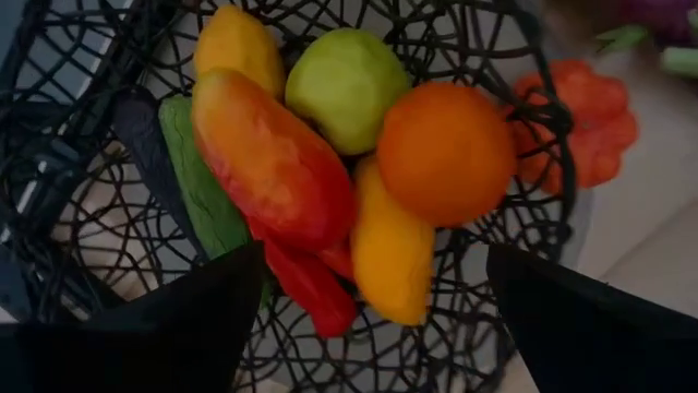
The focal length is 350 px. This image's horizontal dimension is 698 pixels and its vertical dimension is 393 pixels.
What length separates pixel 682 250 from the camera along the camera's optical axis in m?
0.251

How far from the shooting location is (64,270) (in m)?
0.322

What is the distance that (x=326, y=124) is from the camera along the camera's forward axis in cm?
20.0

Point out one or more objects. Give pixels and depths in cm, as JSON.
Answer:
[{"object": "red pepper", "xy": [311, 286], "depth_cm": 23.7}, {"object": "light green apple-like fruit", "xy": [348, 88], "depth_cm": 19.3}, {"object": "yellow pepper", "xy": [389, 253], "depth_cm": 21.4}, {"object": "long red-orange pepper", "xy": [273, 164], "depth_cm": 18.8}]

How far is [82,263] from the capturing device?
328mm

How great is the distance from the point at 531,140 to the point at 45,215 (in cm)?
39.8

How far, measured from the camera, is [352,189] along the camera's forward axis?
21.4 cm

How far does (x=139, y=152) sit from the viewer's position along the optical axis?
24.0 cm

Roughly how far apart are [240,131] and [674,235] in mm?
303

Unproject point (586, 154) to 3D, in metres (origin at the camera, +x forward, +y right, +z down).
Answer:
(0.195, 0.131, -0.025)

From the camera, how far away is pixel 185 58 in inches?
10.86

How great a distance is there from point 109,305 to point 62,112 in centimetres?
17.5

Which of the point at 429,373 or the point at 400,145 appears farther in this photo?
the point at 429,373

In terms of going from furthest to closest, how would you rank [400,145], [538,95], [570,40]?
1. [570,40]
2. [538,95]
3. [400,145]

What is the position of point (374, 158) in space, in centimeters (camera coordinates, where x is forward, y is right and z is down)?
(21.3, 1.4, -2.5)

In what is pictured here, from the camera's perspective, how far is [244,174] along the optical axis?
19.1 centimetres

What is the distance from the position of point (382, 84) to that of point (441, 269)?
0.502ft

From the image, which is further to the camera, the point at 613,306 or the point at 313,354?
the point at 313,354
